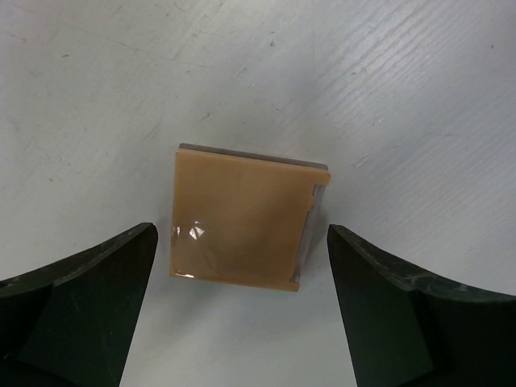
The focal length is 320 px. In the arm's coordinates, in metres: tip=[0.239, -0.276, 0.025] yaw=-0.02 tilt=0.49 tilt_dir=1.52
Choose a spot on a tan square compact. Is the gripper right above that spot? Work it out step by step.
Tan square compact: pixel (246, 207)
Going straight down, the gripper lands at: (240, 229)
Offset right in the picture ≈ 0.003 m
Offset up in the picture ≈ 0.012 m
Picture right, in the arm's axes = (cos(yaw), sin(yaw)) = (cos(-0.02), sin(-0.02)) = (1.000, -0.020)
Picture up, in the arm's axes = (-sin(yaw), cos(yaw)) = (0.020, 1.000)
Move = offset right × picture right + offset up × picture up = 0.003 × (1.000, -0.020) + 0.012 × (0.020, 1.000) = (0.003, 0.012) m
Target = tip + move = (0.239, -0.276) + (0.003, 0.012) = (0.242, -0.264) m
Distance to move = √(0.003² + 0.012²) = 0.012 m
Lined up (within 0.02 m)? 0.012 < 0.02, so yes
